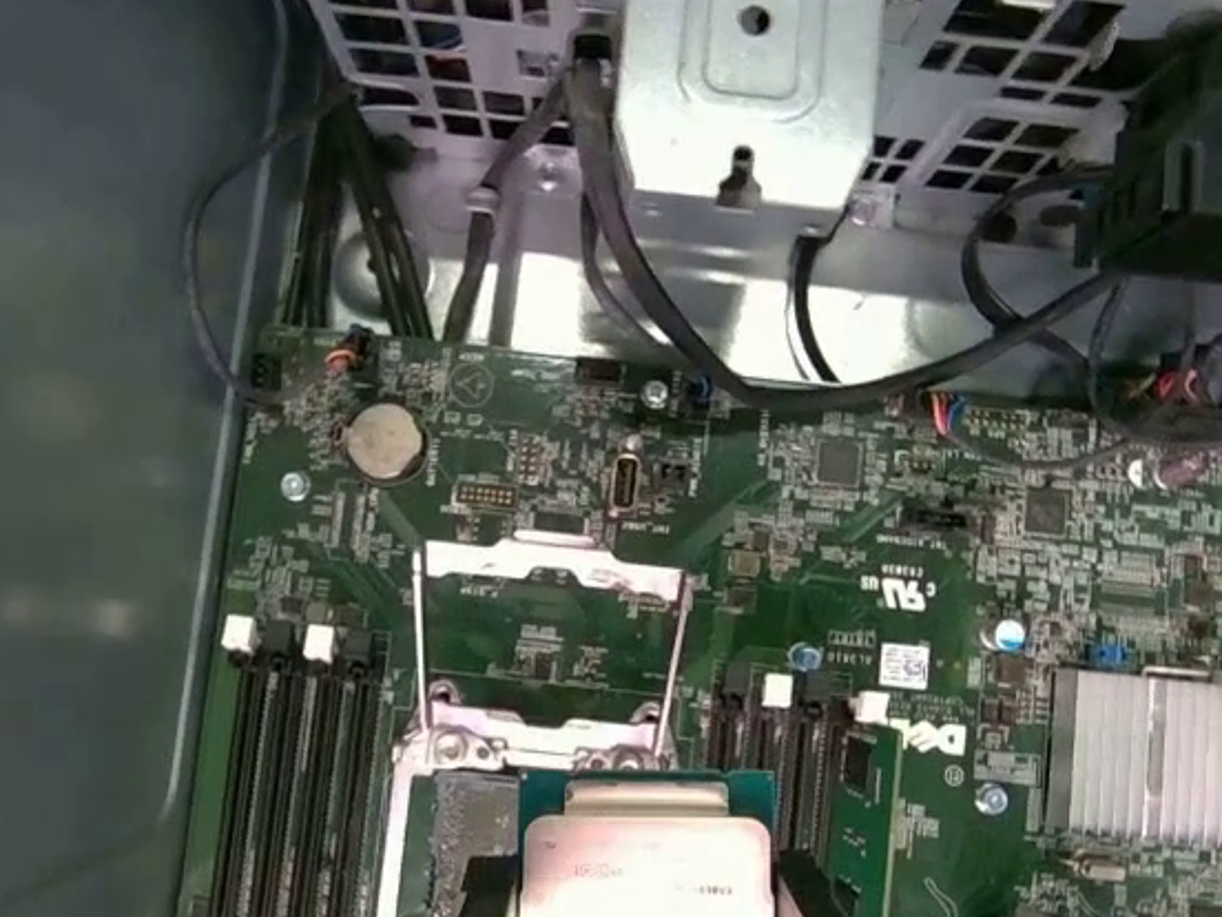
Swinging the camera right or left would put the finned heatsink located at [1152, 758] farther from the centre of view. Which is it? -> left
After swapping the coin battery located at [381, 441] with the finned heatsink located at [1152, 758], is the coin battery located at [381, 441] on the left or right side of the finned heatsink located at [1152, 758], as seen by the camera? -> right
